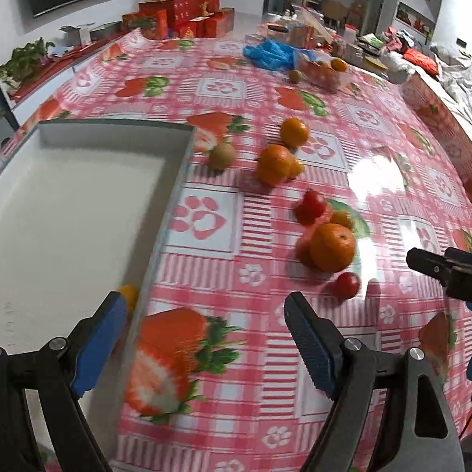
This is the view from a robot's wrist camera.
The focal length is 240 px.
- Reading the picture as a north-up map, is the red cherry tomato at (345, 288) further north than the tan round fruit at (223, 155)?
Options: no | yes
- no
- If you swept your eyes down from the top edge of the picture, which of the red cherry tomato at (345, 288) or the tan round fruit at (223, 155) would you come to first?
Options: the tan round fruit | the red cherry tomato
- the tan round fruit
- A speaker who always confuses left and right asks for 'the left one' of the red cherry tomato at (345, 288) and the tan round fruit at (223, 155) in this picture. Which do they actually want, the red cherry tomato at (345, 288) or the tan round fruit at (223, 155)?
Options: the red cherry tomato | the tan round fruit
- the red cherry tomato
- Which direction, left or right, would you tug the small yellow fruit at (343, 218) to get it farther from the middle of the image?
Options: left | right
- right
- Suppose I flip the picture like a mirror. Where does the tan round fruit at (223, 155) land relative to the red cherry tomato at (345, 288): left or right?
Options: left | right
- right
